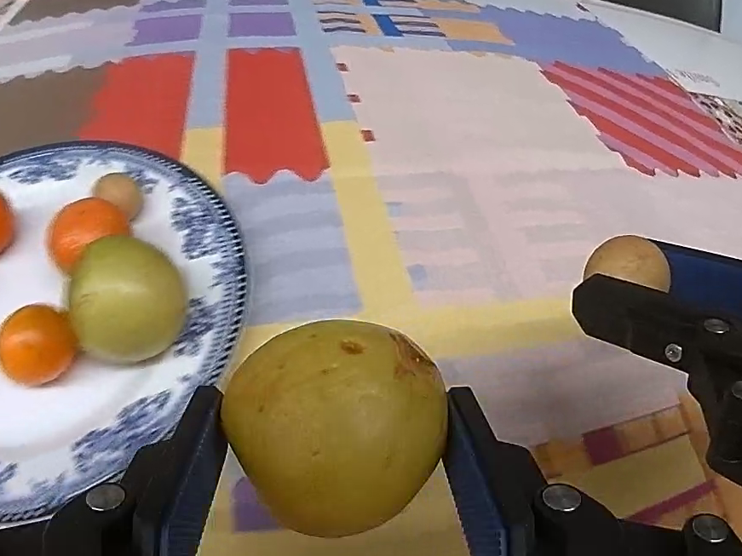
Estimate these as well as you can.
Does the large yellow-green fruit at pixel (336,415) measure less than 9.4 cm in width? Yes
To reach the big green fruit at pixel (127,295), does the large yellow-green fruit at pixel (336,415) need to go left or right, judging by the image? left
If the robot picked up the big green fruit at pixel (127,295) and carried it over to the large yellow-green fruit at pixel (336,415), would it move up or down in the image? down
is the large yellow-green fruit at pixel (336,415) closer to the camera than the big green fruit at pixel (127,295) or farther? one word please closer
